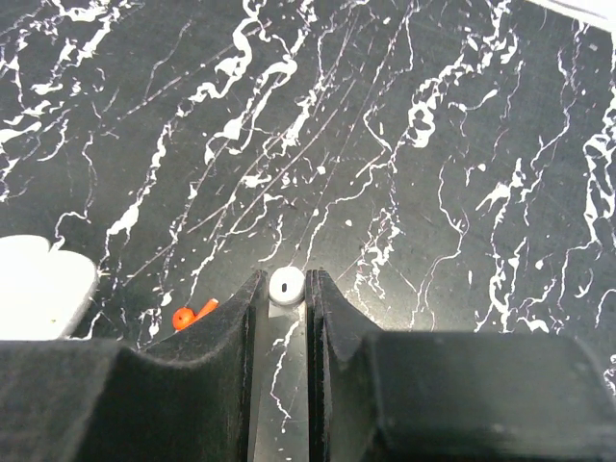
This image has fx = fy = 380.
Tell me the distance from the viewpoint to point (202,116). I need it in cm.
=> roughly 31.1 cm
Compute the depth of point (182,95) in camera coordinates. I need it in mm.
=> roughly 315 mm
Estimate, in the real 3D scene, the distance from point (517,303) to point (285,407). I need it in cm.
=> roughly 19.1 cm
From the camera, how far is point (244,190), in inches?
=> roughly 11.7 in
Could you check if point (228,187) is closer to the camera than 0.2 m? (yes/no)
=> no
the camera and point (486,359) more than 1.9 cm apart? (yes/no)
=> yes
